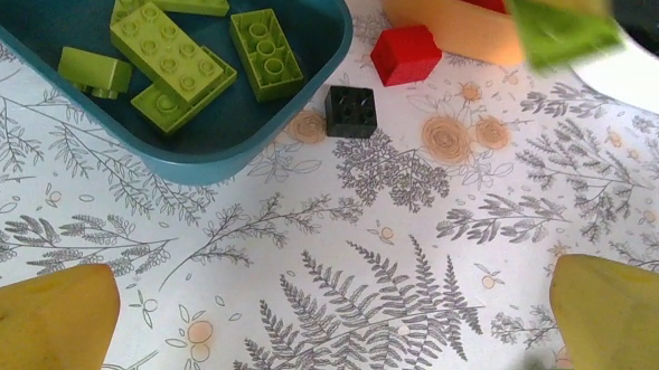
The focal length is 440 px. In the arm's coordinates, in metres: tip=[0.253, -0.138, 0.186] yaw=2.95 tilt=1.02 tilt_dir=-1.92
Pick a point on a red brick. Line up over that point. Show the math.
Red brick: pixel (405, 55)
Going straight down, the gripper lands at: (254, 346)
Offset right in the picture ≈ 0.091 m
Offset up in the picture ≈ 0.189 m
Picture right, in the arm's axes = (cos(yaw), sin(yaw)) = (cos(2.95), sin(2.95)) = (-0.982, 0.190)
Picture up, in the arm's axes = (-sin(yaw), cos(yaw)) = (-0.190, -0.982)
Move = offset right · picture right + offset up · picture up = 0.091 · (-0.982, 0.190) + 0.189 · (-0.190, -0.982) = (-0.125, -0.168) m
Goal = tip + move = (0.253, -0.138) + (-0.125, -0.168) = (0.128, -0.306) m
Length of the move = √((-0.125)² + (-0.168)²) = 0.209 m
Lined up before moving (within 0.02 m)? 0.209 ≥ 0.02, so no
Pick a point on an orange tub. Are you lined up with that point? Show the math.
Orange tub: pixel (455, 21)
Going straight down, the gripper lands at: (254, 346)
Offset right in the picture ≈ 0.128 m
Offset up in the picture ≈ 0.214 m
Picture right, in the arm's axes = (cos(yaw), sin(yaw)) = (cos(2.95), sin(2.95)) = (-0.982, 0.190)
Picture up, in the arm's axes = (-sin(yaw), cos(yaw)) = (-0.190, -0.982)
Move = offset right · picture right + offset up · picture up = 0.128 · (-0.982, 0.190) + 0.214 · (-0.190, -0.982) = (-0.166, -0.186) m
Goal = tip + move = (0.253, -0.138) + (-0.166, -0.186) = (0.087, -0.324) m
Length of the move = √((-0.166)² + (-0.186)²) = 0.249 m
Lined up (within 0.02 m)? 0.249 ≥ 0.02, so no
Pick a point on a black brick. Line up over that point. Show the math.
Black brick: pixel (350, 111)
Going straight down, the gripper lands at: (254, 346)
Offset right in the picture ≈ 0.051 m
Offset up in the picture ≈ 0.142 m
Picture right, in the arm's axes = (cos(yaw), sin(yaw)) = (cos(2.95), sin(2.95)) = (-0.982, 0.190)
Picture up, in the arm's axes = (-sin(yaw), cos(yaw)) = (-0.190, -0.982)
Move = offset right · picture right + offset up · picture up = 0.051 · (-0.982, 0.190) + 0.142 · (-0.190, -0.982) = (-0.077, -0.130) m
Goal = tip + move = (0.253, -0.138) + (-0.077, -0.130) = (0.176, -0.268) m
Length of the move = √((-0.077)² + (-0.130)²) = 0.151 m
Lined up before moving (within 0.02 m)? 0.151 ≥ 0.02, so no
